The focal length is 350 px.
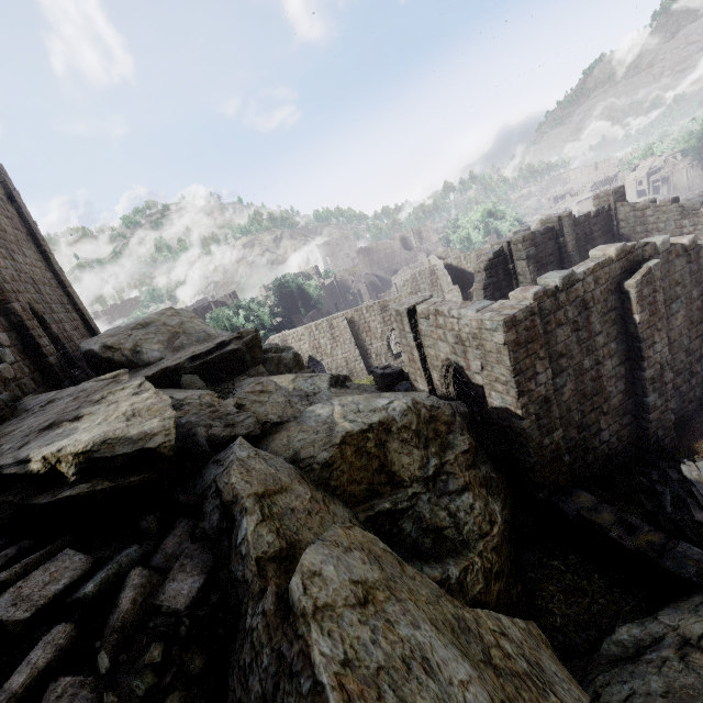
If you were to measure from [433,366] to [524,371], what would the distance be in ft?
14.5

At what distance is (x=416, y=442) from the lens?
8.05m

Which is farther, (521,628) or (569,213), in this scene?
(569,213)

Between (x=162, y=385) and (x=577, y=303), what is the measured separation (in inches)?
553

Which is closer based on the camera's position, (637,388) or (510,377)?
(510,377)

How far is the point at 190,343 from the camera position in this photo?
1628cm

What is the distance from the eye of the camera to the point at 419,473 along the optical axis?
305 inches

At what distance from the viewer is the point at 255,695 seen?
112 inches

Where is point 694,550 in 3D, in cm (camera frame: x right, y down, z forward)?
(776, 451, 795)

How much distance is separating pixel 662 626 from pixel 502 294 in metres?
17.0

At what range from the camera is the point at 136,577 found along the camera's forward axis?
406 centimetres

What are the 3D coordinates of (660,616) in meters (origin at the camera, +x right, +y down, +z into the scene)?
(6.45, 5.53, 7.33)

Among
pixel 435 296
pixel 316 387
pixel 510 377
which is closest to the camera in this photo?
pixel 510 377

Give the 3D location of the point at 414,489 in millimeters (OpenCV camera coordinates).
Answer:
(1350, 2946, 7512)

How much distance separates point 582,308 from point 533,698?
955cm

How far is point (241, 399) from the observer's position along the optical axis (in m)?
9.03

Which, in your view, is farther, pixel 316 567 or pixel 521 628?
pixel 521 628

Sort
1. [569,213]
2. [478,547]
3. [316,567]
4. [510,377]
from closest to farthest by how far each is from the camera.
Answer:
[316,567] → [478,547] → [510,377] → [569,213]

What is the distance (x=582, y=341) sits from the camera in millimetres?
10625

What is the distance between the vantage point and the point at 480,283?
2052cm

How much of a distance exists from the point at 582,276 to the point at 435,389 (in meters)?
6.43

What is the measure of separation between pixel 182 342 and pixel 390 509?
12744mm

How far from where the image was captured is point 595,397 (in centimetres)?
1127
